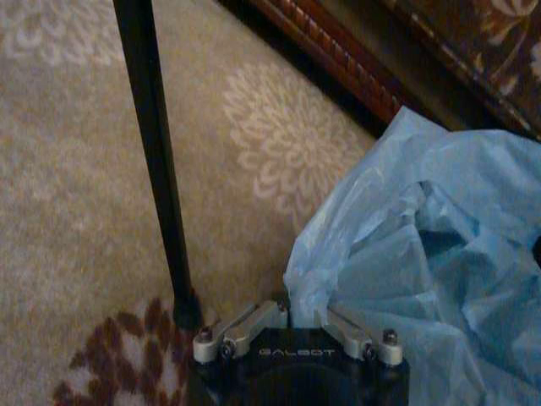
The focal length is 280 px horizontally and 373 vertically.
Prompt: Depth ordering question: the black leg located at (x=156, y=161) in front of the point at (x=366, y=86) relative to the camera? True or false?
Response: True.

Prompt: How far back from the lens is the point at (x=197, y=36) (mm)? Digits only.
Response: 632

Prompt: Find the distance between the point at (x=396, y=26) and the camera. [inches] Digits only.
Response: 26

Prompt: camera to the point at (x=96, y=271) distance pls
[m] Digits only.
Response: 0.32

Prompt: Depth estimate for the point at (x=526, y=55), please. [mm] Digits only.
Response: 567

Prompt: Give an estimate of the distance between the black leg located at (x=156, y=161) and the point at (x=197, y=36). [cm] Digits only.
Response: 51

